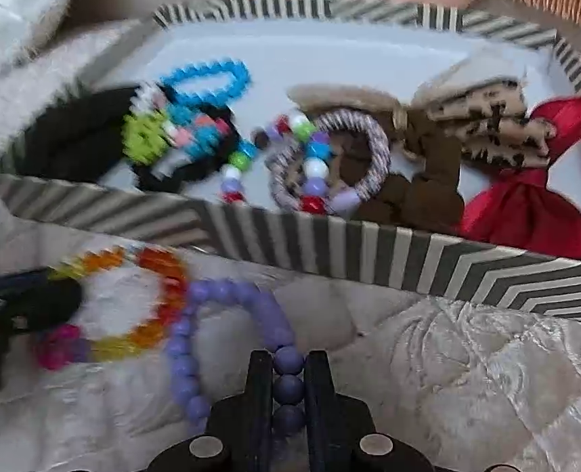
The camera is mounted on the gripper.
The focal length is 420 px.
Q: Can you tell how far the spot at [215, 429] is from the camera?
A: ~8.5 cm
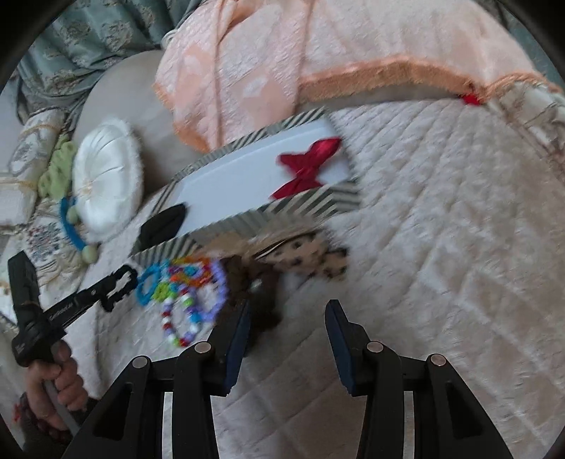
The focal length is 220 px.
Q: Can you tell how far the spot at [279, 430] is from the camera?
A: ~10.2 cm
